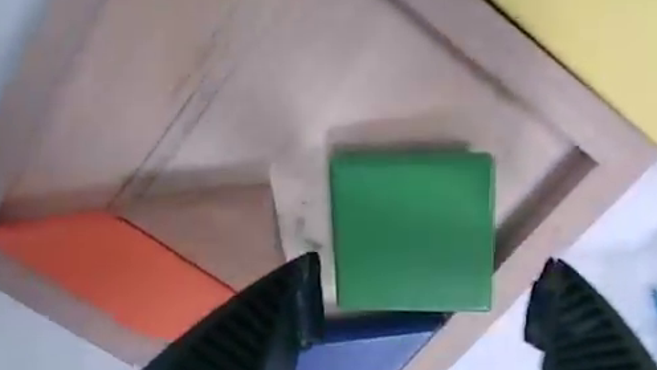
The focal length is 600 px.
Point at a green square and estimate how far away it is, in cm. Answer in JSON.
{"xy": [412, 211], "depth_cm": 12.9}
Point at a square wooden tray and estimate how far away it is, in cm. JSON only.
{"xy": [237, 15], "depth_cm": 12.4}
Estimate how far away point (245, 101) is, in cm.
13.2
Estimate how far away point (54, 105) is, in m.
0.128
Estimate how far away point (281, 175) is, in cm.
13.8
